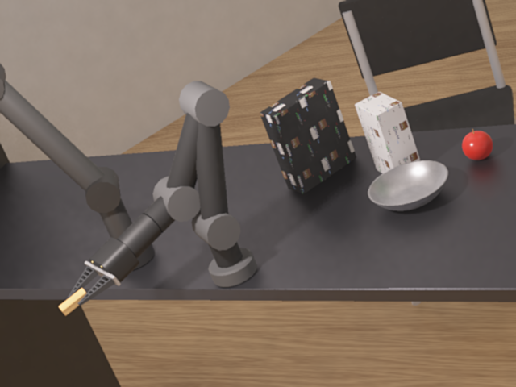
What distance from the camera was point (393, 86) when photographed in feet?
17.006

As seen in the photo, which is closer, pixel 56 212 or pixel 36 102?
pixel 56 212

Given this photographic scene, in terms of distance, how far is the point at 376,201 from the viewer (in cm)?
250.3

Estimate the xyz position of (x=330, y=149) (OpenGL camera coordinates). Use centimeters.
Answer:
(15.8, 9.5, -271.0)

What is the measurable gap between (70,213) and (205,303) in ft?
4.132

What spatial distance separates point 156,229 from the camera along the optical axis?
2405 mm

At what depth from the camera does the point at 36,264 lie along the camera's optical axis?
2.841m

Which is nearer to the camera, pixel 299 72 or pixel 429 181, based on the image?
pixel 429 181

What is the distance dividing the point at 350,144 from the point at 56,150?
2.119 ft

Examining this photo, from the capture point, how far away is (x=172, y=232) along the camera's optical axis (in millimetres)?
2749

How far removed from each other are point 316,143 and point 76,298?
2.136 ft

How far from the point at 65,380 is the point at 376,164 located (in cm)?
138.4

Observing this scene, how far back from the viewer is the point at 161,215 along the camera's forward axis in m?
2.409

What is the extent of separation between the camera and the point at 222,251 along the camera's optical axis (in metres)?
2.444

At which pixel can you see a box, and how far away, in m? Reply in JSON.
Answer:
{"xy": [308, 135], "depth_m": 2.667}

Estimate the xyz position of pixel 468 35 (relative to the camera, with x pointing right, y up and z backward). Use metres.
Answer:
(0.629, 0.473, -3.726)

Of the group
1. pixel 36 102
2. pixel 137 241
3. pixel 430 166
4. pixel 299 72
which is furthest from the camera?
pixel 299 72

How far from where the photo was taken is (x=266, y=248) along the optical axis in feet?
8.355
